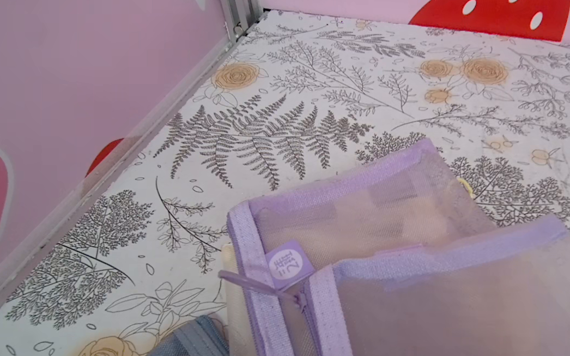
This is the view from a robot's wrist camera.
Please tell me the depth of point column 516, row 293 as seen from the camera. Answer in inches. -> 6.3 in
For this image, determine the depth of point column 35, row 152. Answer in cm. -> 33.5 cm
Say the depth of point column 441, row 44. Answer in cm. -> 35.5 cm
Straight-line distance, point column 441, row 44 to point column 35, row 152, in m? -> 0.358 m
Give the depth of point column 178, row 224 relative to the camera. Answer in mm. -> 249 mm
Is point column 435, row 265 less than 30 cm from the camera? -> yes
